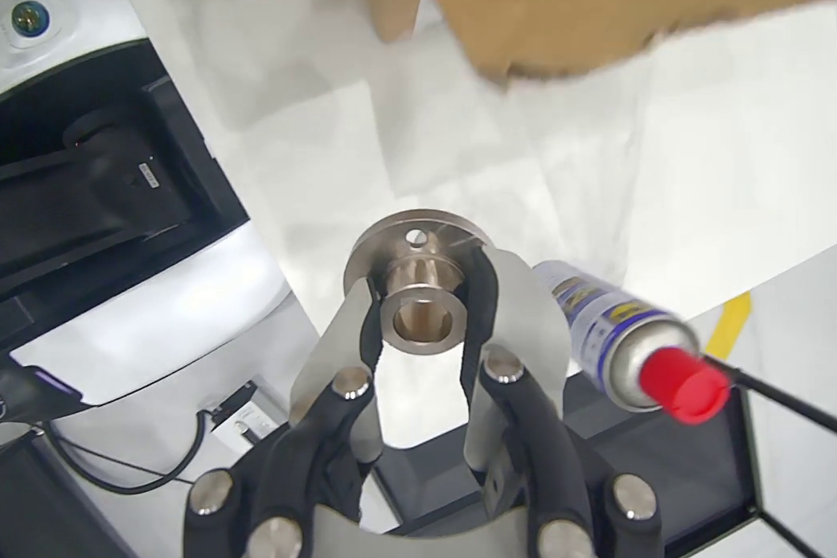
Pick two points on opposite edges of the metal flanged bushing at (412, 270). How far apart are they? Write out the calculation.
Physical size ≈ 4.6 cm
Edges: (392, 346), (430, 210)
Apparent size = sqrt((430 - 392)^2 + (346 - 210)^2) = 141 px
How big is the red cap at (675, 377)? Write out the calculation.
Physical size ≈ 4.4 cm
Edges: (649, 358), (719, 410)
Apparent size = sqrt((719 - 649)^2 + (410 - 358)^2) = 87 px
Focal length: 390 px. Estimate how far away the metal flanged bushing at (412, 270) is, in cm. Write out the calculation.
Depth = focal length * physical size / apparent size = 390 * 4.6 / 141 = 12.7 cm
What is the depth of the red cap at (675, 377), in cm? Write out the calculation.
Depth = focal length * physical size / apparent size = 390 * 4.4 / 87 = 19.7 cm
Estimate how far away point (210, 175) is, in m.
0.637
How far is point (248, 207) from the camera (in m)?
0.328
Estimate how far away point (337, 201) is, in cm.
33.6
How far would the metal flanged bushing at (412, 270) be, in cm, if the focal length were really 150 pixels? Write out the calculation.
Depth = focal length * physical size / apparent size = 150 * 4.6 / 141 = 4.9 cm
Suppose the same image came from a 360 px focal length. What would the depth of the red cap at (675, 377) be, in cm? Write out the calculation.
Depth = focal length * physical size / apparent size = 360 * 4.4 / 87 = 18.2 cm
